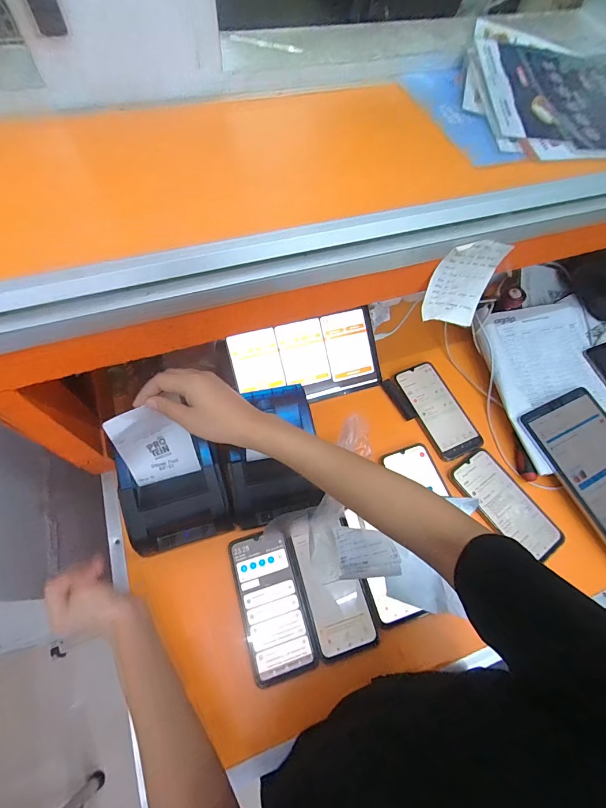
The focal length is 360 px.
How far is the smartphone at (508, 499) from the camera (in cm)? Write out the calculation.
Edges: (464, 461), (551, 555)
Real size parallel to the image plane ≈ 19.1 cm
Size in the image = sqrt((551 - 464)^2 + (555 - 461)^2) = 128 px
Distance from the camera = focal length * real size / size in the image = 360 * 19.1 / 128 = 53.7 cm
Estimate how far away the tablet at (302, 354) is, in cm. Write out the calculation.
Edges: (234, 377), (375, 346)
Real size parallel to the image plane ≈ 23.7 cm
Size in the image = sqrt((375 - 234)^2 + (377 - 346)^2) = 144 px
Distance from the camera = focal length * real size / size in the image = 360 * 23.7 / 144 = 59.2 cm
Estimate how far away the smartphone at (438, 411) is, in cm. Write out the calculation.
Edges: (407, 369), (465, 455)
Real size parallel to the image plane ≈ 17.1 cm
Size in the image = sqrt((465 - 407)^2 + (455 - 369)^2) = 104 px
Distance from the camera = focal length * real size / size in the image = 360 * 17.1 / 104 = 59.2 cm
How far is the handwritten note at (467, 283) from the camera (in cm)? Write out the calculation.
Edges: (485, 240), (440, 321)
Real size parallel to the image plane ≈ 9.8 cm
Size in the image = sqrt((485 - 440)^2 + (321 - 240)^2) = 93 px
Distance from the camera = focal length * real size / size in the image = 360 * 9.8 / 93 = 37.9 cm
